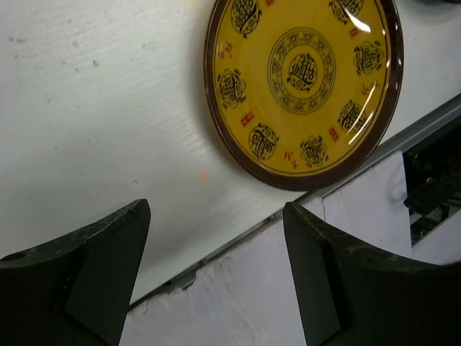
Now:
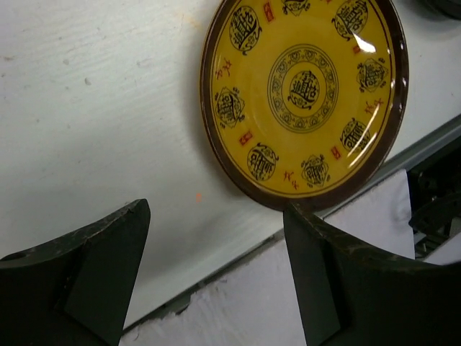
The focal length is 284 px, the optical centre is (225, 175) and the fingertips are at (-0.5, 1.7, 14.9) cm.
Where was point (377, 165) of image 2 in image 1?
[373, 145]
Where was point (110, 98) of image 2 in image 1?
[117, 79]
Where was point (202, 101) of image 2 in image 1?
[205, 84]
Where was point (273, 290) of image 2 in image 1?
[274, 267]
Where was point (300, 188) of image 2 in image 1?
[300, 167]
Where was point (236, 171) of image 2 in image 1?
[239, 151]
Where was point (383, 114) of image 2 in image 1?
[379, 96]
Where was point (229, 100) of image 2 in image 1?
[231, 81]
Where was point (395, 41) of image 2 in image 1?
[390, 22]
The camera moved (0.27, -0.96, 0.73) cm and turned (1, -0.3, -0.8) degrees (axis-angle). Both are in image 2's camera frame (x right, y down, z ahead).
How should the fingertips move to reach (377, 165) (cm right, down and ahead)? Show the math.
Match in image 1: (373, 145)
Lens distortion: small
With the camera's turn undone = (373, 145) rotated by (-1, 0.3, 0.8) degrees = (375, 152)
Disparity in y = 152 - 165 = -13 px
Pixels from centre = 152 - 175 = -23 px
Depth = (focal length × move down - pixels from centre × move ahead) / disparity = (284 × (-0.96) - (-23) × 0.73) / (-13) = (-272.64 - (-16.79)) / (-13) = -255.85 / (-13) = 19.7 cm
Right of the camera ≈ 10.7 cm
Down from the camera ≈ -0.7 cm
Offset = (right, down, depth) - fingertips = (10.7, -0.7, 19.7) - (-0.5, 1.7, 14.9) = (11.2, -2.4, 4.8) cm
Would closing now pinch that exact spot? no
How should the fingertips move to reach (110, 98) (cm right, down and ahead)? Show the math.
Match in image 1: (117, 79)
Lens distortion: small
With the camera's turn undone = (117, 79) rotated by (-1, 0.3, 0.8) degrees = (121, 83)
Disparity in y = 83 - 98 = -15 px
Pixels from centre = 83 - 175 = -92 px
Depth = (focal length × move down - pixels from centre × move ahead) / disparity = (284 × (-0.96) - (-92) × 0.73) / (-15) = (-272.64 - (-67.16)) / (-15) = -205.48 / (-15) = 13.7 cm
Right of the camera = (x - centre x) × depth / focal length = (110 - 225) × 13.7 / 284 = -5.5 cm
Down from the camera = (y - centre y) × depth / focal length = (98 - 175) × 13.7 / 284 = -3.7 cm
Offset = (right, down, depth) - fingertips = (-5.5, -3.7, 13.7) - (-0.5, 1.7, 14.9) = (-5.0, -5.4, -1.2) cm
Would closing now pinch that exact spot? no
